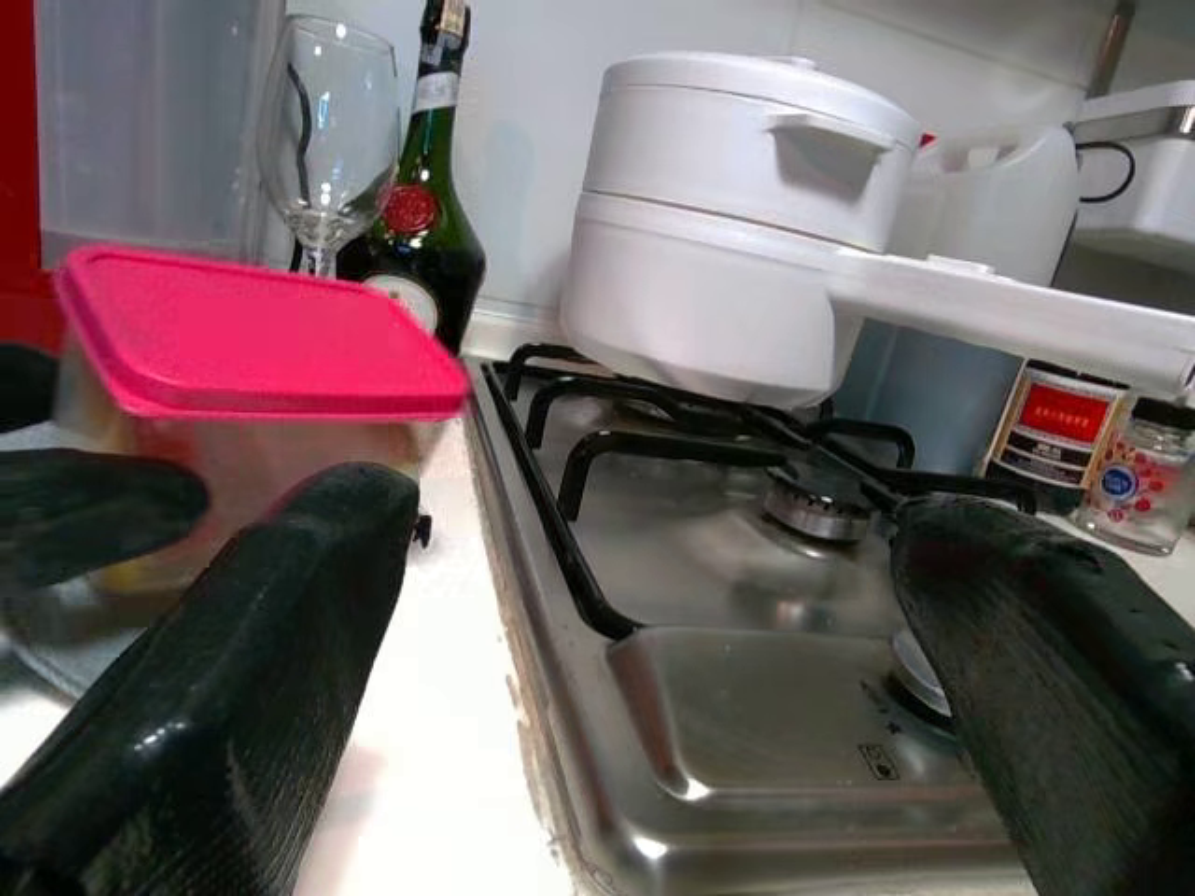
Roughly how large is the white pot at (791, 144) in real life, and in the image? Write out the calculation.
Real size ~ 17.5 cm
Edges: (599, 105), (908, 169)
Size in the image = sqrt((908 - 599)**2 + (169 - 105)**2) = 316 px
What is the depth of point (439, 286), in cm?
49.1
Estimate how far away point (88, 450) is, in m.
0.169
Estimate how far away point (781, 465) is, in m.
0.329
